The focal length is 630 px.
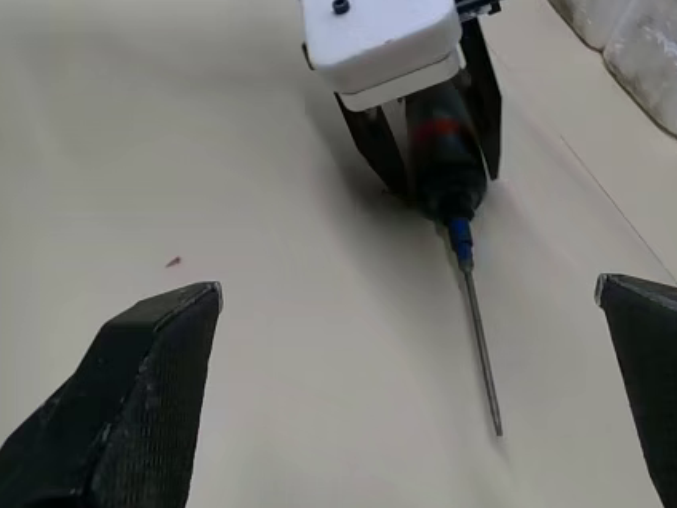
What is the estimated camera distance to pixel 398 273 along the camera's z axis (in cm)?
27.5

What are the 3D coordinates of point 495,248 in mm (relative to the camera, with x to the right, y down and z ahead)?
(75, -2, 294)

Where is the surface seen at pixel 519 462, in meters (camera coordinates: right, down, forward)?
(0.068, 0.078, 0.233)

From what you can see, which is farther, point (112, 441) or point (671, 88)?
point (671, 88)

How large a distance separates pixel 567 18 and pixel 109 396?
42.6 centimetres

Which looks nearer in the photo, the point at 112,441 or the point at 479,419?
the point at 112,441

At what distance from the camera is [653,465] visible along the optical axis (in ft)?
0.277

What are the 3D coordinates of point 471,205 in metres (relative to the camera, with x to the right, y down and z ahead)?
(0.060, -0.021, 0.276)

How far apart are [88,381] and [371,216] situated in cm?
22.9

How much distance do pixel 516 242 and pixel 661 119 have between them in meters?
0.144

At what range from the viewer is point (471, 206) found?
10.86 inches

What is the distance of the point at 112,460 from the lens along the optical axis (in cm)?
6.2

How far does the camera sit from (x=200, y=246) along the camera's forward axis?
0.265m

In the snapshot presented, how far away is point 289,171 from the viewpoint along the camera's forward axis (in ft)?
0.974

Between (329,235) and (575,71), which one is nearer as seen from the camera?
(329,235)

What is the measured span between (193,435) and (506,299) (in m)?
0.211

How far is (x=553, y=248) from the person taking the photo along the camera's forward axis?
30.3 centimetres

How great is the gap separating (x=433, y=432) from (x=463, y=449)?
13 mm

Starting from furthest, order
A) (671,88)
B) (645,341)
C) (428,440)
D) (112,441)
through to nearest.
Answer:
(671,88), (428,440), (645,341), (112,441)

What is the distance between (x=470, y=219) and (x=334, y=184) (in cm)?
6.6

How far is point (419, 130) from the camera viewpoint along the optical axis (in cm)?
27.6

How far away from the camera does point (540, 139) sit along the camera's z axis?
0.347m

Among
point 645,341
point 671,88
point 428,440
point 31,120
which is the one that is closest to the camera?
point 645,341
